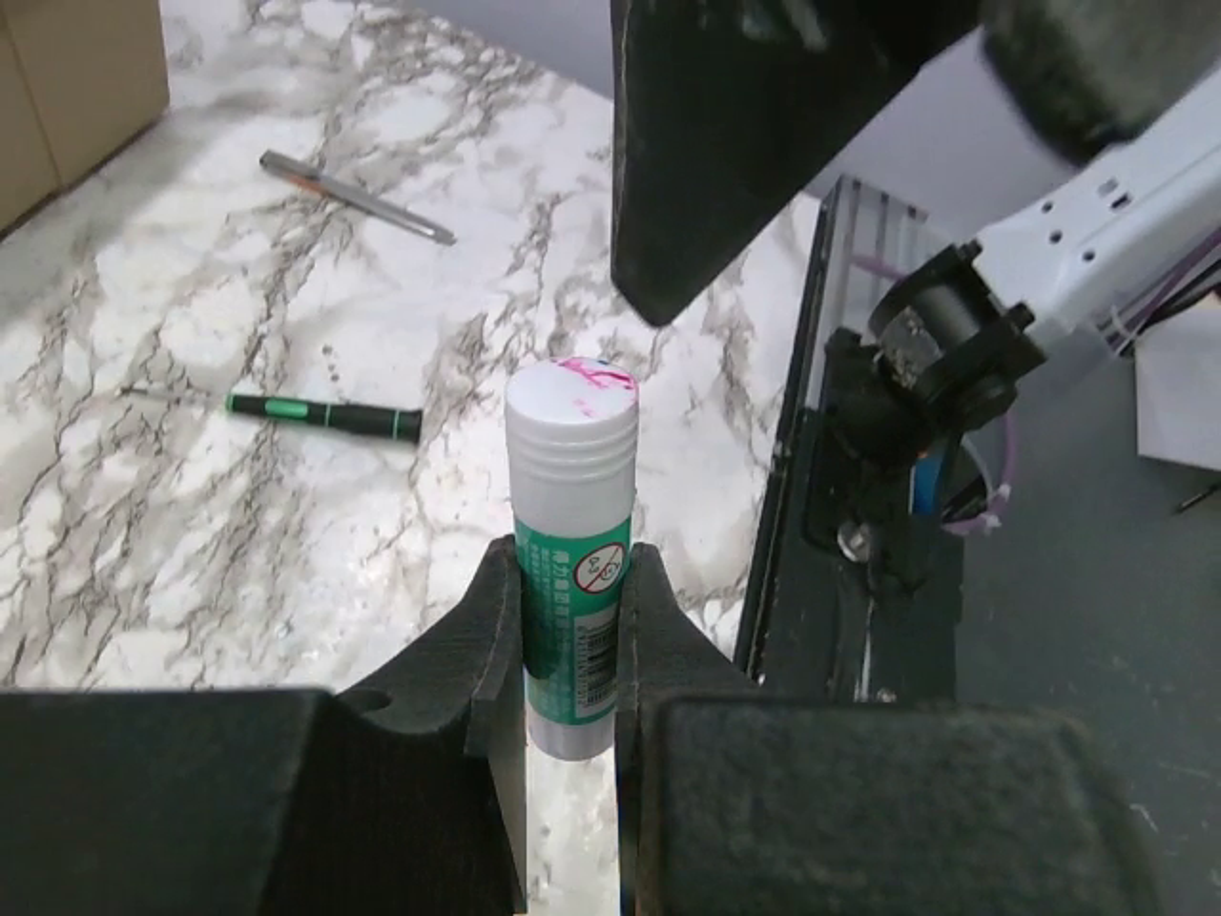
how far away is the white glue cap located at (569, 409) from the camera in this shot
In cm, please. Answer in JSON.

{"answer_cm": 10.3}

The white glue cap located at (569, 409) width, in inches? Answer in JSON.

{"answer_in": 0.7}

